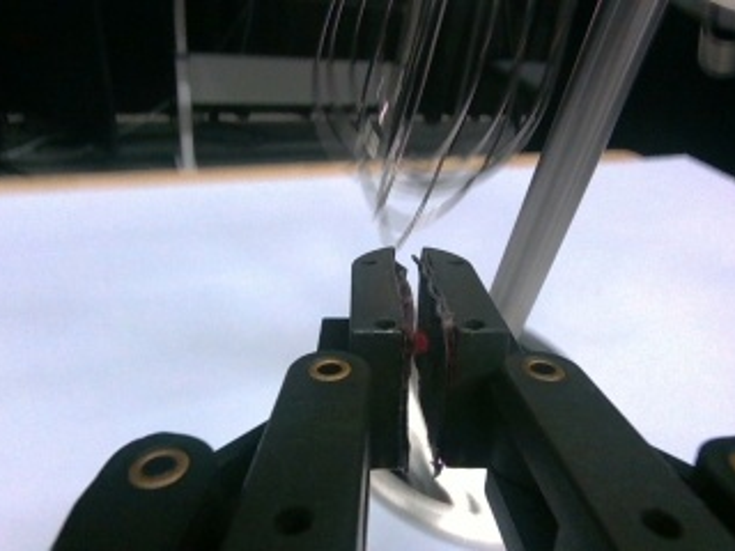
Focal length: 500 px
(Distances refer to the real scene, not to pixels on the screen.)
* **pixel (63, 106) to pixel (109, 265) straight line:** 1.534 meters
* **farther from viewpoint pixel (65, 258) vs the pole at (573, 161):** Pixel (65, 258)
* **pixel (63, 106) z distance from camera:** 1.513 meters
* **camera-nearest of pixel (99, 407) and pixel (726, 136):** Pixel (99, 407)
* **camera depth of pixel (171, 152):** 1.791 meters
